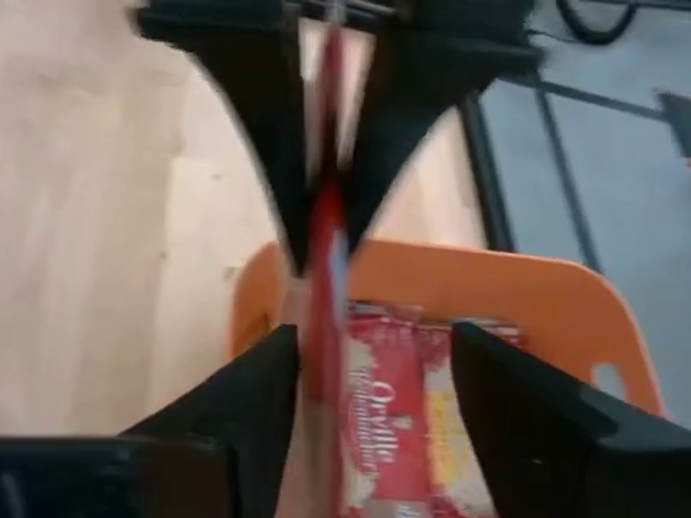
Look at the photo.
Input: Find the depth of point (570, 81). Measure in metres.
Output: around 2.119 metres
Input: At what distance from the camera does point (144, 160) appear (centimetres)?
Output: around 37.0 centimetres
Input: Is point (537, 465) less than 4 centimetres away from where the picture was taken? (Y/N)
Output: N
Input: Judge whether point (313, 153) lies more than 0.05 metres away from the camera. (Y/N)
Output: Y
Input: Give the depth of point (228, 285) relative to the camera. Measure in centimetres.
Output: around 35.3 centimetres
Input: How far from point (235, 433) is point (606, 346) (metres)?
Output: around 0.331 metres
